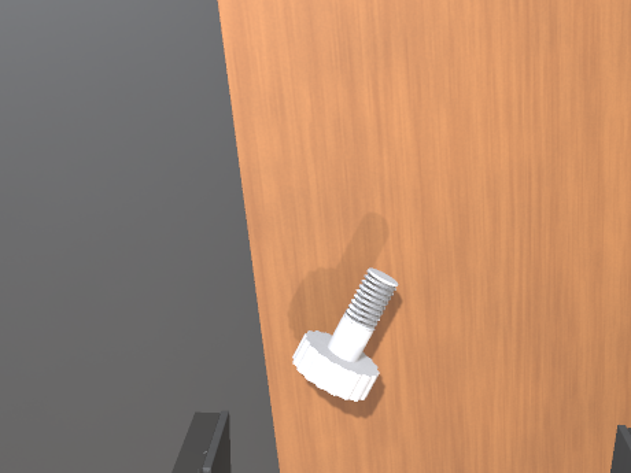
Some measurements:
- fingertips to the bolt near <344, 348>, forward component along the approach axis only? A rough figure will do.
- 0.09m.
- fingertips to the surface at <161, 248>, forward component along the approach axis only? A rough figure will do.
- 0.09m.
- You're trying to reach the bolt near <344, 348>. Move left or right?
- Left.
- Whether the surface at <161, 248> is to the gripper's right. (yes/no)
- No.
